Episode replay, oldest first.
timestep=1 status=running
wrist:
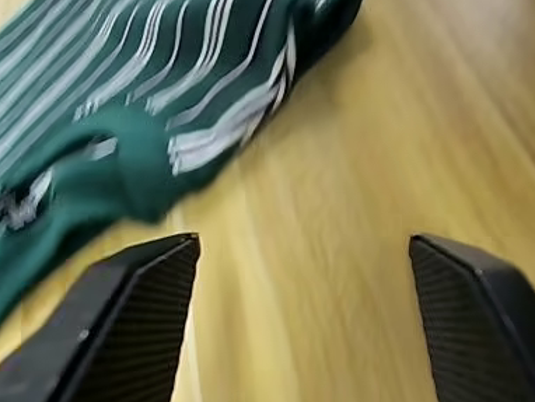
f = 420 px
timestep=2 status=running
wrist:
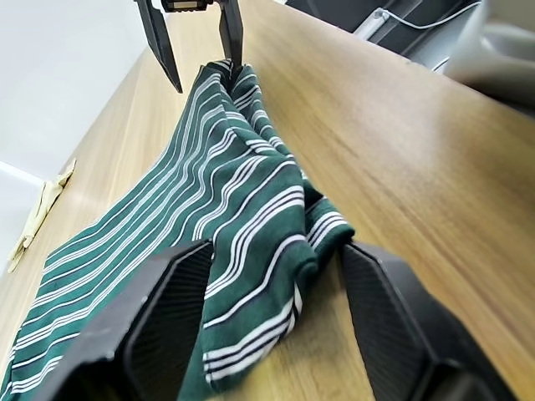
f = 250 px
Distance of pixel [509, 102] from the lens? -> I'd estimate 100 millimetres.
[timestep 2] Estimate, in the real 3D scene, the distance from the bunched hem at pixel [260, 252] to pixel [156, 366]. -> It comes to 62 millimetres.
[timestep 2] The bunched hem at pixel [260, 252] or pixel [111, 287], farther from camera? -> Pixel [111, 287] is deeper.
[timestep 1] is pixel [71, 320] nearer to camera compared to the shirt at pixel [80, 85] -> yes
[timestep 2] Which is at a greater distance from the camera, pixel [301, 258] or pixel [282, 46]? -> It's pixel [282, 46].
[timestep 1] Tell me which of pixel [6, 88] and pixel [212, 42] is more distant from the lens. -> Probably pixel [6, 88].
